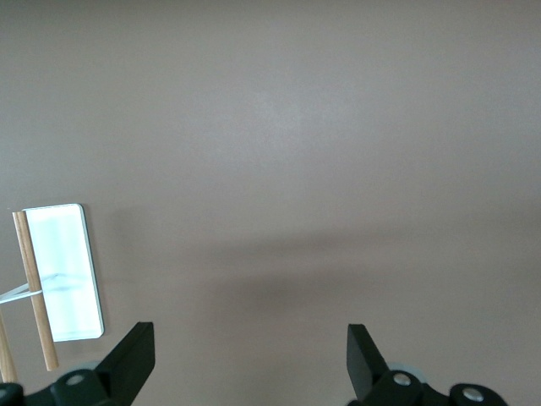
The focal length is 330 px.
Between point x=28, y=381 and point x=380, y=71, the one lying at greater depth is point x=28, y=381.
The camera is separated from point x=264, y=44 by 51 cm.
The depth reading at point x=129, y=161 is 54 cm.
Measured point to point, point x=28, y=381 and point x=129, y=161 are 45 cm apart.
